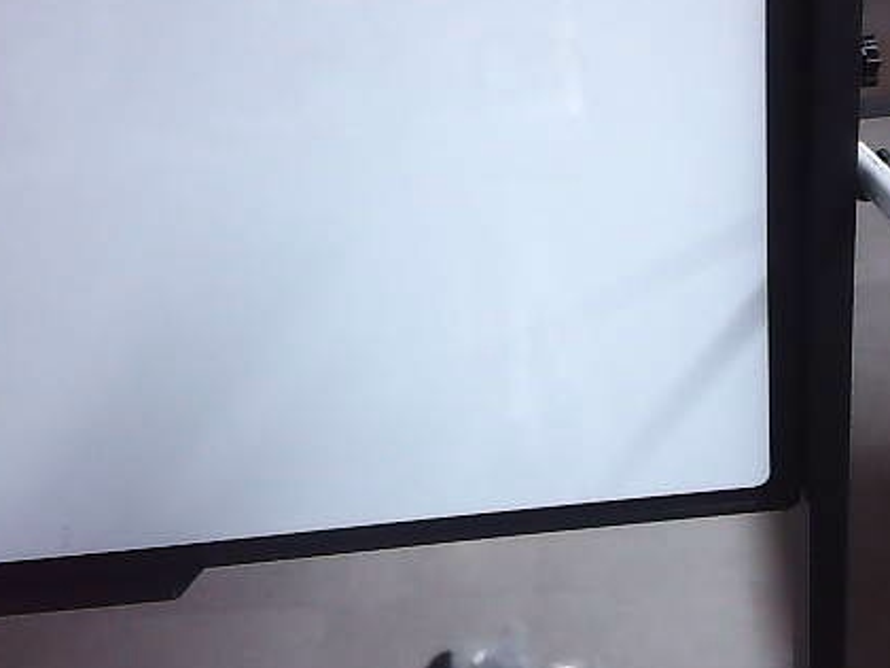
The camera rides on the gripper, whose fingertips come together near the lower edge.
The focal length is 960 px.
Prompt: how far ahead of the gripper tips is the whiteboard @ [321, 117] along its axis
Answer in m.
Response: 0.338 meters

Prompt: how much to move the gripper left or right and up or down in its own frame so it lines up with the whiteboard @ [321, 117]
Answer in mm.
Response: 104 millimeters to the left; 76 millimeters down

